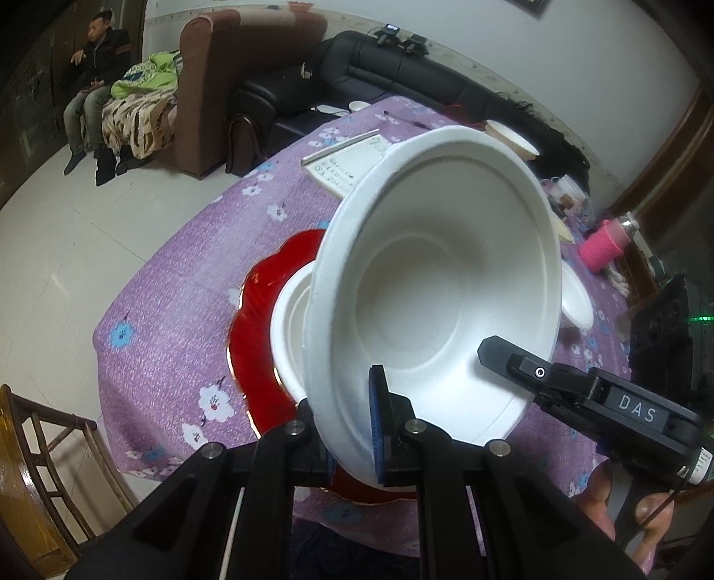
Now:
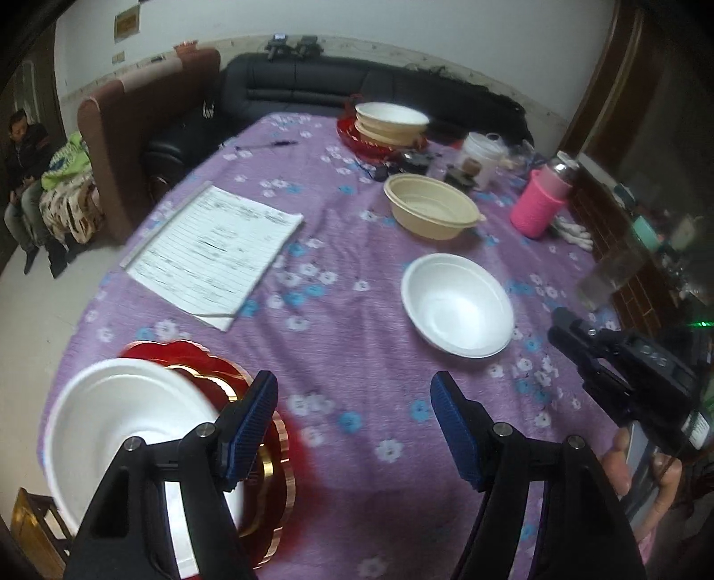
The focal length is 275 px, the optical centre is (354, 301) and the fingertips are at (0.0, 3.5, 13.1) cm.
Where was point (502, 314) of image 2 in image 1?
[585, 311]
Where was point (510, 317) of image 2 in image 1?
[590, 316]
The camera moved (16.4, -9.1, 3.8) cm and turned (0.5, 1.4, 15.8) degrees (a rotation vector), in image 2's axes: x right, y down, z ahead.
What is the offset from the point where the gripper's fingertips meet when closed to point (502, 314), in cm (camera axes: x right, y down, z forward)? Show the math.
In image 1: (585, 311)
Lens distortion: too large to triangulate
Depth by eye ≈ 27.2 cm
Right of the camera ≈ 16.3 cm
Down from the camera ≈ 1.4 cm
From the fingertips = (right, down, depth) − fingertips = (16.3, 1.4, 27.2) − (0.0, 3.5, 13.1) = (16.3, -2.1, 14.1) cm
Is that point where the fingertips would close? no
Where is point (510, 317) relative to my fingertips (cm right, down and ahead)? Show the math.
In image 1: (590, 316)
Lens distortion: too large to triangulate
Depth by eye ≈ 26.3 cm
Right of the camera ≈ 16.9 cm
Down from the camera ≈ 1.7 cm
From the fingertips = (right, down, depth) − fingertips = (16.9, 1.7, 26.3) − (0.0, 3.5, 13.1) = (16.9, -1.8, 13.2) cm
Is that point where the fingertips would close? no
